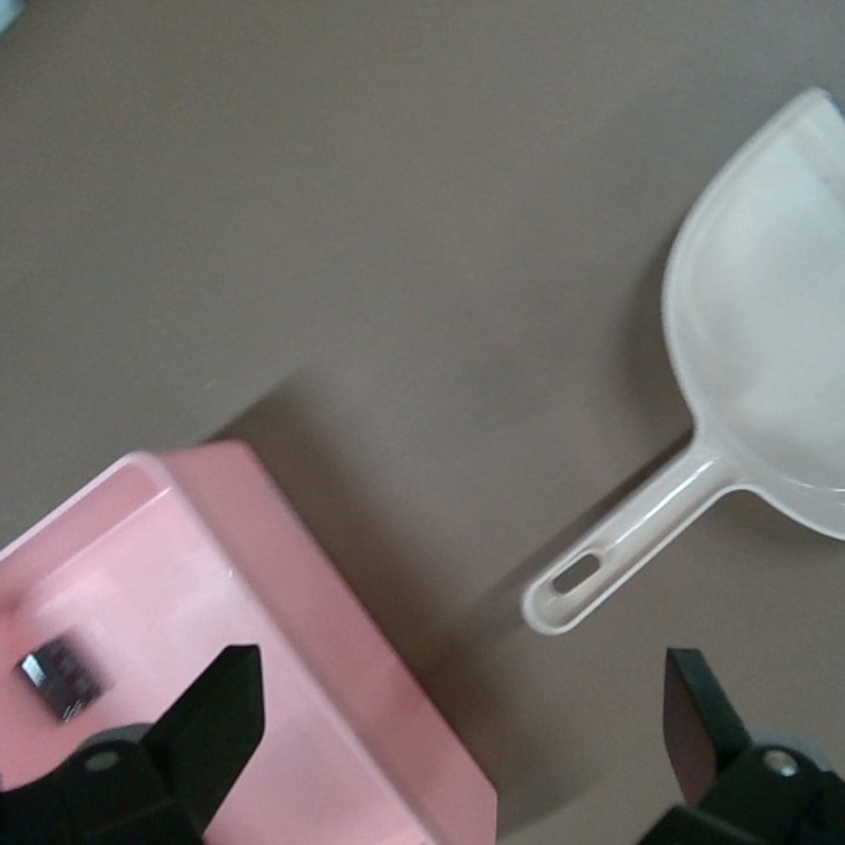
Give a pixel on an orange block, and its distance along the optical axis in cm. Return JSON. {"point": null, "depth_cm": null}
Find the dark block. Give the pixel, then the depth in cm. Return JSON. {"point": [60, 680], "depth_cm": 46.4}
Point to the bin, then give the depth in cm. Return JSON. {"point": [203, 583], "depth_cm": 45.2}
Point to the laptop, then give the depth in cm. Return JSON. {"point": null, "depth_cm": null}
